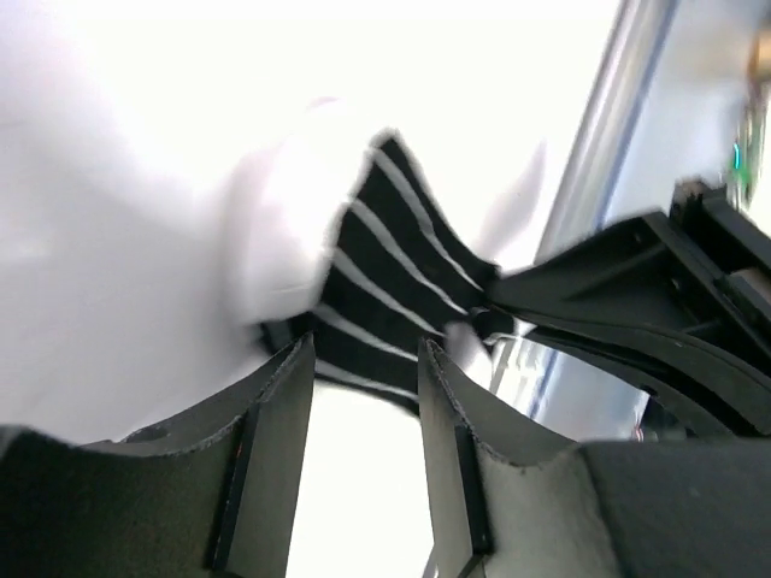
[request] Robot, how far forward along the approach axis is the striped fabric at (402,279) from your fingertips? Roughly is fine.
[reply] I'd say 4 centimeters.
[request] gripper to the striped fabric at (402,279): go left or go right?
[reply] Right, no doubt.
